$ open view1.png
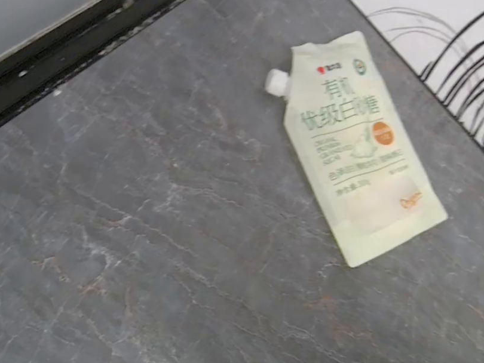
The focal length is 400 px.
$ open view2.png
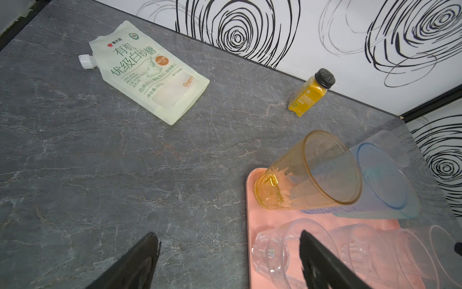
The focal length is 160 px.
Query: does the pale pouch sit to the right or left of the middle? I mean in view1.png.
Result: right
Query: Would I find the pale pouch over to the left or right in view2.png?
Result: left
